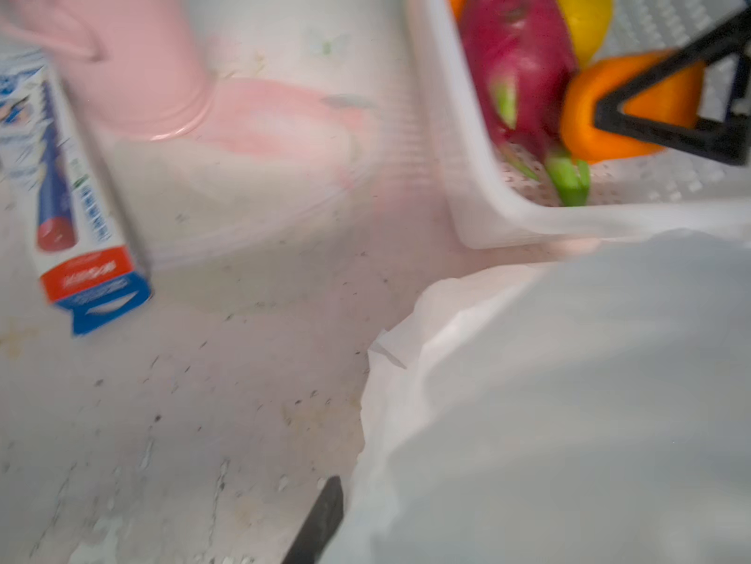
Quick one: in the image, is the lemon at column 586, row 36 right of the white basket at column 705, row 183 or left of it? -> left
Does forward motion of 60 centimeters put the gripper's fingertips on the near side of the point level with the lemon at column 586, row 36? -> no
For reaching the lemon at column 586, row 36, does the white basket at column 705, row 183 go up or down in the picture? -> up
